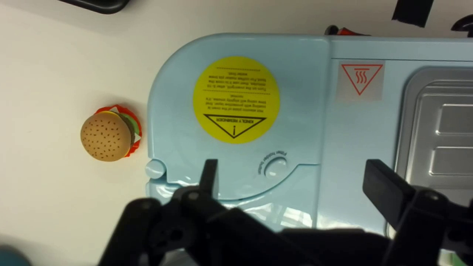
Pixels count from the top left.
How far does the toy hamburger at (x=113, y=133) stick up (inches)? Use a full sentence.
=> As it sits, the toy hamburger at (x=113, y=133) is 2.4in tall.
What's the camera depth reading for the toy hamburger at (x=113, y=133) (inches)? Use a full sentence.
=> The depth of the toy hamburger at (x=113, y=133) is 14.3in.
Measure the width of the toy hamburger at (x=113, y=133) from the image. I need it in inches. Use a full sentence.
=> From the image, the width of the toy hamburger at (x=113, y=133) is estimated at 3.2in.
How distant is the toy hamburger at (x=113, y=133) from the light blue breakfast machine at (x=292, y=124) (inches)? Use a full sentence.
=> The segment joining the light blue breakfast machine at (x=292, y=124) and the toy hamburger at (x=113, y=133) has a length of 10.2in.
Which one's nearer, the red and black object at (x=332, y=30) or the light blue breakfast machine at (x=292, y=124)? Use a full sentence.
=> Depth-wise, of the red and black object at (x=332, y=30) and the light blue breakfast machine at (x=292, y=124), the nearer is the light blue breakfast machine.
